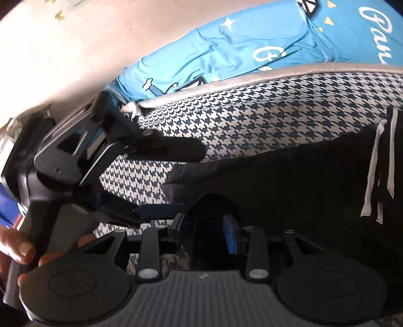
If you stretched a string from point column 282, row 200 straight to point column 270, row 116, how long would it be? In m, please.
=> 0.161 m
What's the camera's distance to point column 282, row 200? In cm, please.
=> 19.0 cm
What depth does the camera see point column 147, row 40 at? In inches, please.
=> 28.3 in
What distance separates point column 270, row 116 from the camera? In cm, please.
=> 28.8 cm
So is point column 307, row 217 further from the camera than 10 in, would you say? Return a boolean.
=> false
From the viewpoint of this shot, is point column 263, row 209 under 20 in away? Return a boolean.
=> true
